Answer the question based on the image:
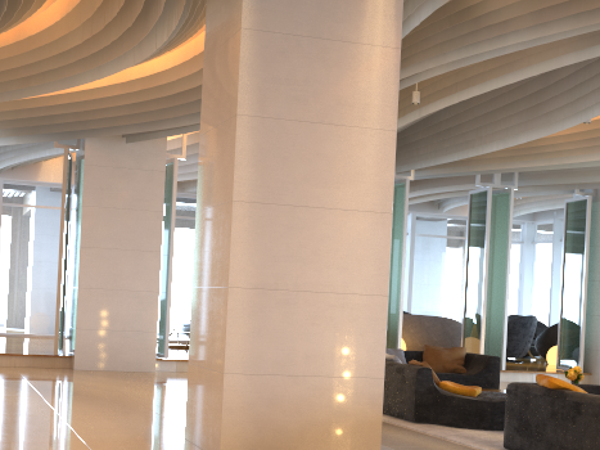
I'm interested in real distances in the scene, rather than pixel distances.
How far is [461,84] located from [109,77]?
5.02m

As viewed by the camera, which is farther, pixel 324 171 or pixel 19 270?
pixel 19 270

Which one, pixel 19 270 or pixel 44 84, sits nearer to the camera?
pixel 44 84

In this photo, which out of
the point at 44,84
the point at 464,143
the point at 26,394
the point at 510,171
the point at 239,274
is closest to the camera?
the point at 239,274

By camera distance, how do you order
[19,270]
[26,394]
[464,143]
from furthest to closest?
1. [19,270]
2. [464,143]
3. [26,394]

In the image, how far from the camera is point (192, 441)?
9053 mm

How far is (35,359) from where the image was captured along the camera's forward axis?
17.4m

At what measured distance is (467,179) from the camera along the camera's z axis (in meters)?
21.4

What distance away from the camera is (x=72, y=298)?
18.0 m

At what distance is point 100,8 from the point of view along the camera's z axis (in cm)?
1144

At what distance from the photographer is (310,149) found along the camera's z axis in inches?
334

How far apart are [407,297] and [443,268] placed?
4.20ft

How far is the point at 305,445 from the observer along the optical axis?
835 centimetres

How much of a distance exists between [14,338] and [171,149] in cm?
523

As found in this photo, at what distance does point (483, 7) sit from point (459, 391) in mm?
3851

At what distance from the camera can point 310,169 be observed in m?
8.47

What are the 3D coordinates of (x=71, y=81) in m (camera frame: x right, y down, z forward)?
(-2.61, -1.63, 13.25)

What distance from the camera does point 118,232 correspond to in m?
17.6

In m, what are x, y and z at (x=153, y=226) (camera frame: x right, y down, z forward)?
(-2.27, 0.04, 17.78)

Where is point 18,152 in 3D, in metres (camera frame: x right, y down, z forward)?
(-5.03, -1.28, 20.64)

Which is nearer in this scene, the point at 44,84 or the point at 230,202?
the point at 230,202

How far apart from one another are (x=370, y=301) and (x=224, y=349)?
3.86 feet

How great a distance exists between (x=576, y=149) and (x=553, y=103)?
10.8 ft
